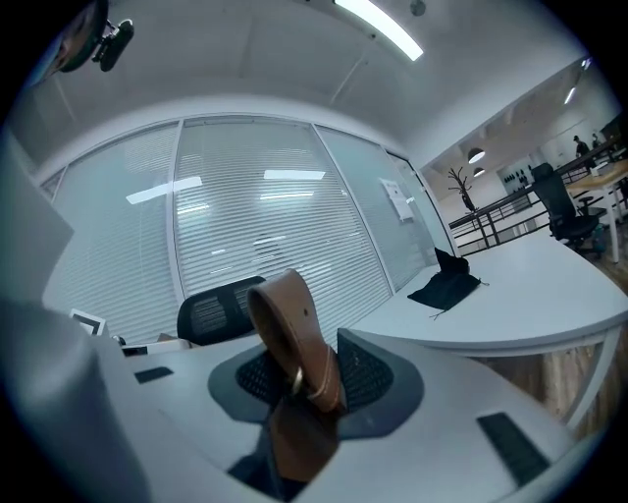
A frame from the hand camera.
**which of the spot at (279, 133) and the chair at pixel (221, 307) does the camera see from farther away**
the spot at (279, 133)

**What's the extra depth of the spot at (410, 187) beyond the spot at (330, 160)? Write numbers in words.**
seventy centimetres

**Which has more distance from the camera: the spot at (191, 284) or the spot at (338, 136)?**
the spot at (338, 136)

**the depth at the spot at (417, 196)? Write numbers in words.**
one hundred eighty-one centimetres

**I want to know how far the spot at (298, 195) is from the camera. Write numbers in words.**
eighty-six centimetres

